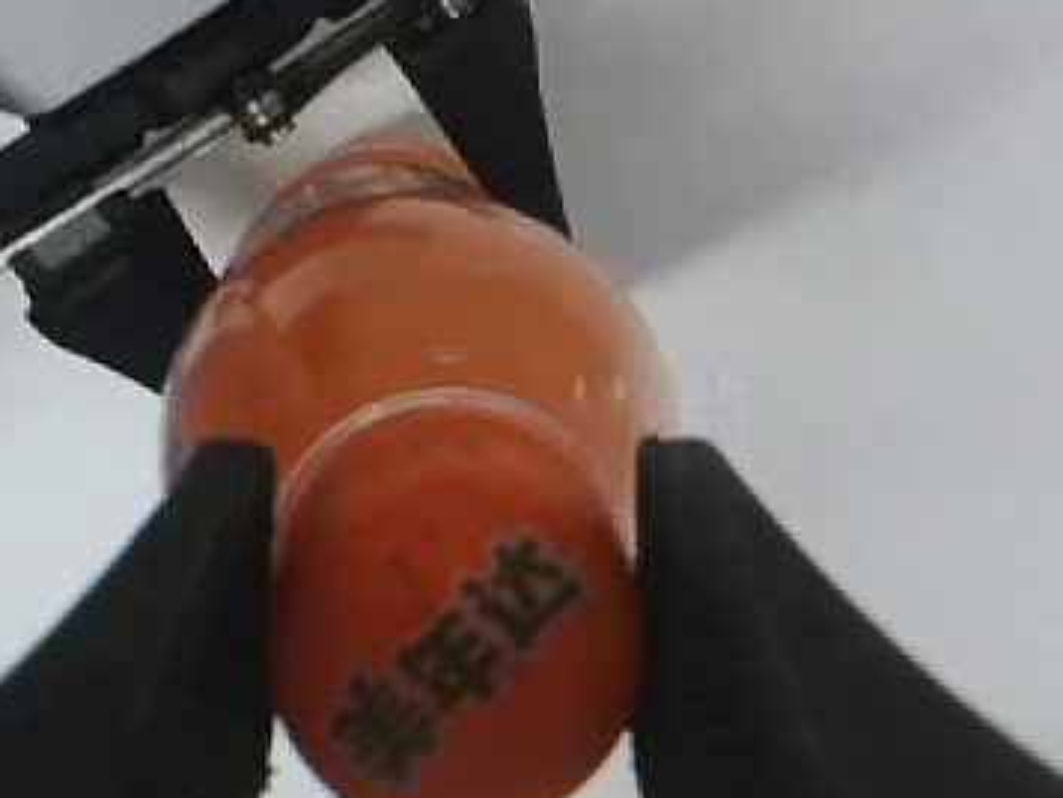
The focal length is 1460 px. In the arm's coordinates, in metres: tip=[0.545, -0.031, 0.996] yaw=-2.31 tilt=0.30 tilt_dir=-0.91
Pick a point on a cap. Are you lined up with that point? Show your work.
Cap: pixel (457, 647)
Going straight down, the gripper lands at: (460, 555)
Gap right in the image ≈ -0.002 m
Gap up in the image ≈ -0.002 m
Image right, in the arm's axes = (cos(yaw), sin(yaw)) = (cos(-2.31), sin(-2.31)) = (-0.674, -0.739)
Image up, in the arm's axes = (-sin(yaw), cos(yaw)) = (0.739, -0.674)
Move = gap right · image right + gap up · image up = -0.002 · (-0.674, -0.739) + (-0.002) · (0.739, -0.674) = (0.000, 0.003) m
Target = tip + move = (0.545, -0.031) + (0.000, 0.003) = (0.545, -0.028) m
Distance to move = √(0.000² + 0.003²) = 0.003 m
Lined up (within 0.02 m)? 0.003 < 0.02, so yes
